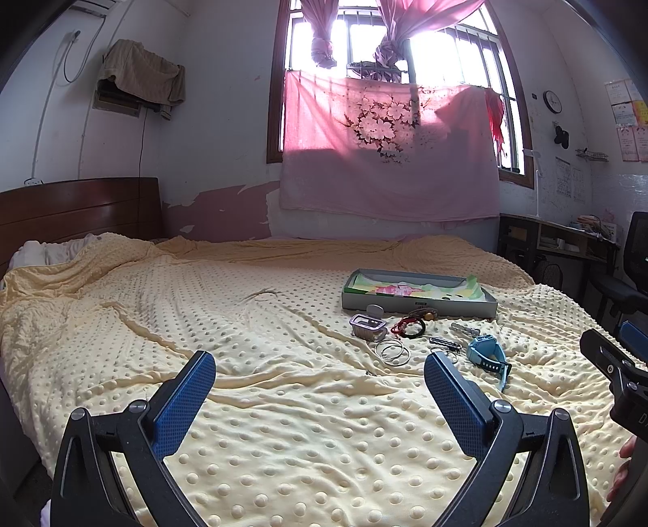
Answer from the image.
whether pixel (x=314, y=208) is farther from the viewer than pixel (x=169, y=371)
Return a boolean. true
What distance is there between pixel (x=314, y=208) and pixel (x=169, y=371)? approx. 128.1 centimeters
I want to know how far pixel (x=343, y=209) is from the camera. approx. 138.4 centimeters
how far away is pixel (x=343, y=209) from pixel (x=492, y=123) approx. 121.7 centimeters
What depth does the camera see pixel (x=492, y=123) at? approx. 108.9 centimeters
